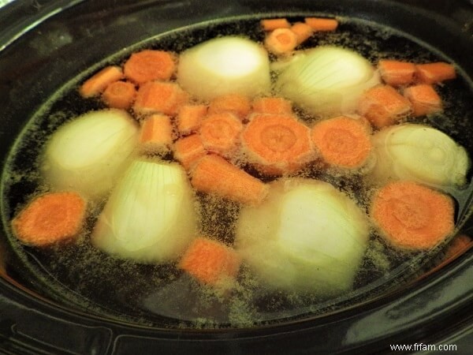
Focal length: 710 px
Point (189,206) lies at a distance from the white onion at (303,237) of about 6.6 centimeters.
Point (333,158) sits 40.2 centimeters from the camera.
The white onion at (303,237) appears at a camera distance of 36.6 centimeters.
The floating carrot piece at (413,214) has a depth from the camera of 37.4 centimeters.
Judging by eye, point (171,293) is 36.2 centimeters from the camera.
The camera sees point (189,206) at a depth of 38.7 centimeters.
Judging by eye, point (457,112) is 43.4 centimeters from the camera.
